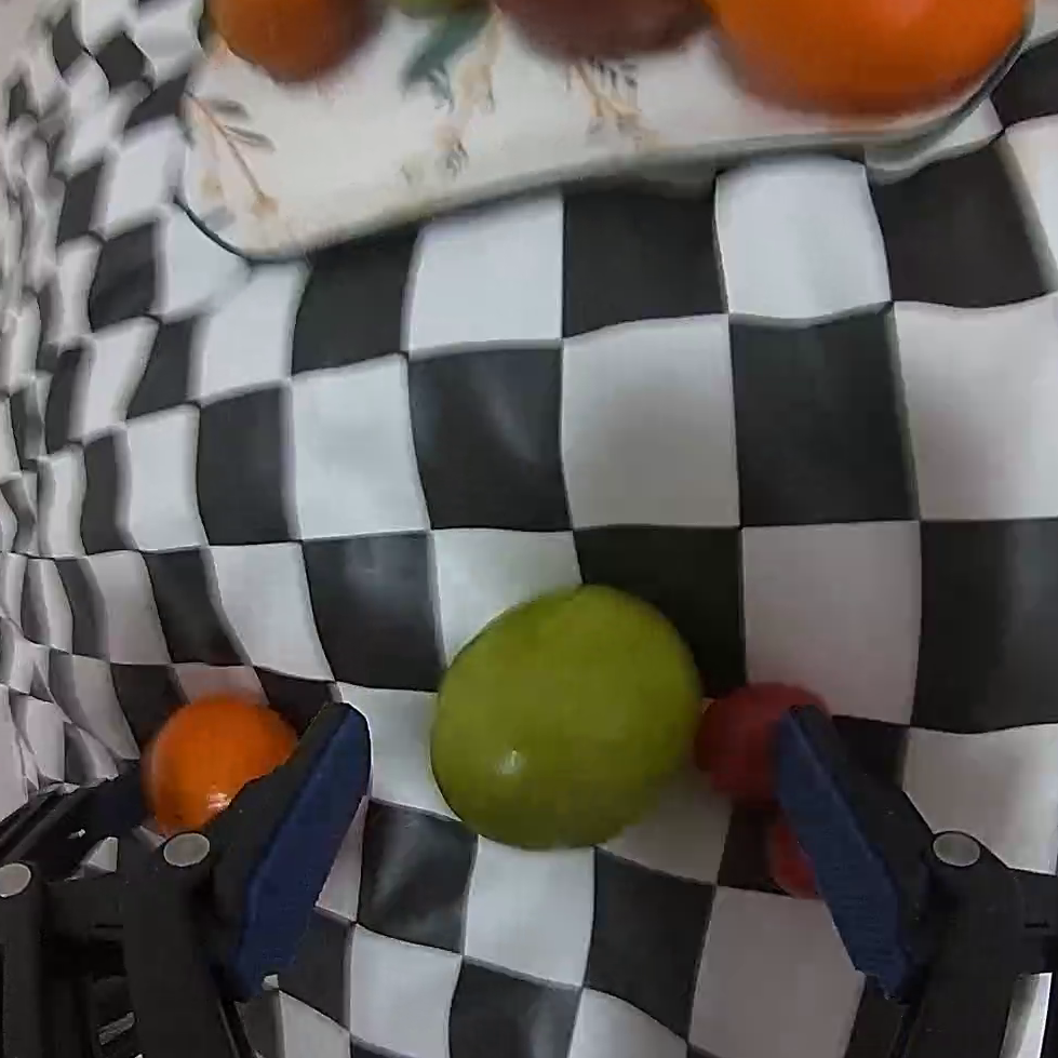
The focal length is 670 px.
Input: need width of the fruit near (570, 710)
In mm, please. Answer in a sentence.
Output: To fit around the fruit near (570, 710), the fingers should spread 57 mm.
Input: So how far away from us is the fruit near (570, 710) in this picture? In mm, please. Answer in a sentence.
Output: The camera sees the fruit near (570, 710) at a depth of 116 mm.
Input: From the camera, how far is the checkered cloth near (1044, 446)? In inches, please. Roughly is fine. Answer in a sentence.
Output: The checkered cloth near (1044, 446) lies at roughly 4 in from the camera.
